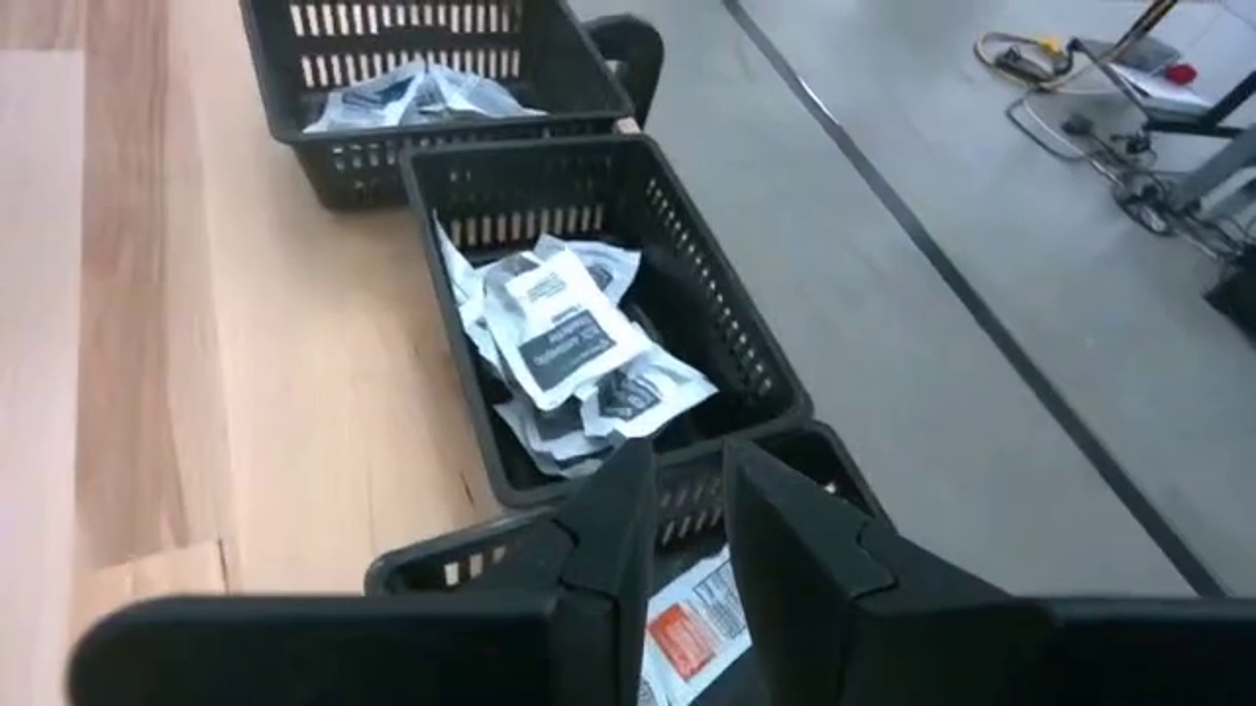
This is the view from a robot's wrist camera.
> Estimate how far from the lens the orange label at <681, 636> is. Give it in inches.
approx. 8.5 in
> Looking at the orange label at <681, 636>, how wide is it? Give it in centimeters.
approx. 2.1 cm
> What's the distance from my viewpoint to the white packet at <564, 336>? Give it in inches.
approx. 9.7 in
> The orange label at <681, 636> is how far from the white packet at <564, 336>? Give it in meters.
approx. 0.115 m
